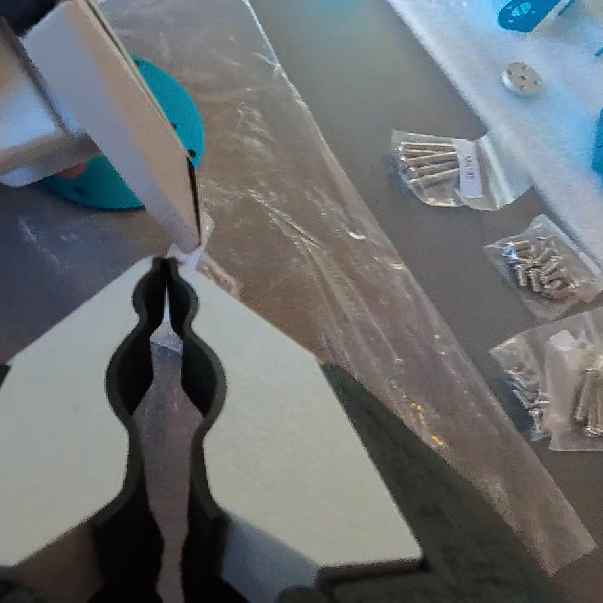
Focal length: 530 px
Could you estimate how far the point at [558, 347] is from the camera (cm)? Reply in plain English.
In camera coordinates, the point at [558, 347] has a depth of 24.3 centimetres.
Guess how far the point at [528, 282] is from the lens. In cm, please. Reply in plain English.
The distance between the lens and the point at [528, 282] is 25.7 centimetres.
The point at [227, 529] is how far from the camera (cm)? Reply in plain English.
The point at [227, 529] sits 6.7 centimetres from the camera.
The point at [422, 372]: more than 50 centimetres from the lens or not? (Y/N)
N
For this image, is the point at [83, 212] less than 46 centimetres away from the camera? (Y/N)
Y
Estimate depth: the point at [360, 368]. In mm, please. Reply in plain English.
Measured from the camera, the point at [360, 368] is 208 millimetres away.
